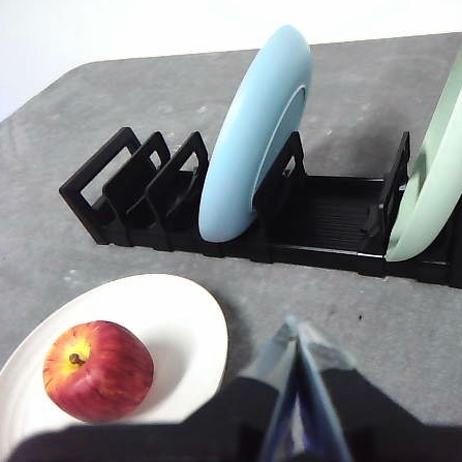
- How wide is the apple at column 98, row 368, so I know how far to open the claw? Reply in plain English.
- Somewhere near 7.6 cm.
- In this picture, how far from the camera is the plate at column 266, row 110? Reply in plain English.
- It's 33.0 cm away.
